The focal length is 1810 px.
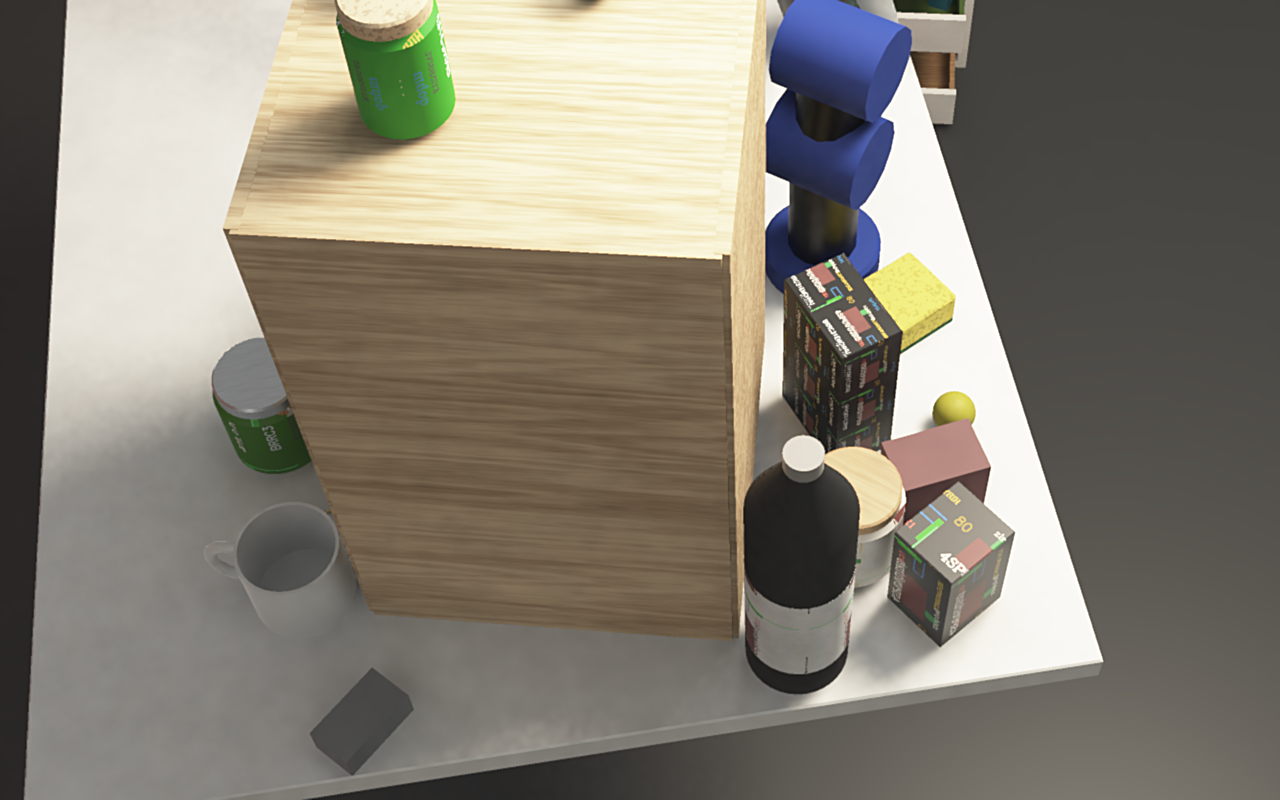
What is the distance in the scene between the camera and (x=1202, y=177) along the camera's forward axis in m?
3.030

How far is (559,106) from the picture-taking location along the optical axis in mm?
1202

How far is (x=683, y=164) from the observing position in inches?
45.95

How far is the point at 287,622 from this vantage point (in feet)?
5.108

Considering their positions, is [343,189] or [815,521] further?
[815,521]

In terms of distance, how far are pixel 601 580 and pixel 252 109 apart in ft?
2.467

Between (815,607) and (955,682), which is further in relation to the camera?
(955,682)

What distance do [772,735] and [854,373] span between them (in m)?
1.098

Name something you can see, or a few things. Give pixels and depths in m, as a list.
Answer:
- bottle (799, 569): 1.346 m
- jar (257, 409): 1.593 m

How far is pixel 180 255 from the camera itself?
6.018 ft

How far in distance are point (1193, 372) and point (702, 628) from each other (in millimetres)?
1522

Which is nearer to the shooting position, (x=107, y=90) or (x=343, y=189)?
(x=343, y=189)

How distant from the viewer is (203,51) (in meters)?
1.997

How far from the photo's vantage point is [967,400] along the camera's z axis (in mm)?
1639

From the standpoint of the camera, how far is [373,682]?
59.94 inches

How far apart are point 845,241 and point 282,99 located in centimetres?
66.4

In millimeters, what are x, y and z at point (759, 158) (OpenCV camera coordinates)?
(94, -189, 1417)

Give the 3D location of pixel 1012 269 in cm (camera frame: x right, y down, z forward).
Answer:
(60.7, -21.3, 294.3)
